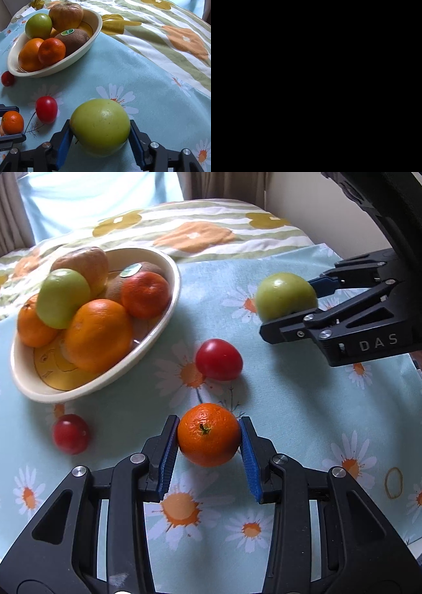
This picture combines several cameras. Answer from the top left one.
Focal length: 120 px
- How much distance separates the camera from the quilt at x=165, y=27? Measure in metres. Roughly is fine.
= 0.51
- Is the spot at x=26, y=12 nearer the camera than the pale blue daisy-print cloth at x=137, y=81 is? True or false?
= False.
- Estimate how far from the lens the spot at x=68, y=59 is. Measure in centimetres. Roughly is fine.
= 14
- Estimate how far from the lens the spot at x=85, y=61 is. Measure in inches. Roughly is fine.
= 7
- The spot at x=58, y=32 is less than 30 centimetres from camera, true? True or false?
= True.
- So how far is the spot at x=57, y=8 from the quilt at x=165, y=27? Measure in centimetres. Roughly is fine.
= 57
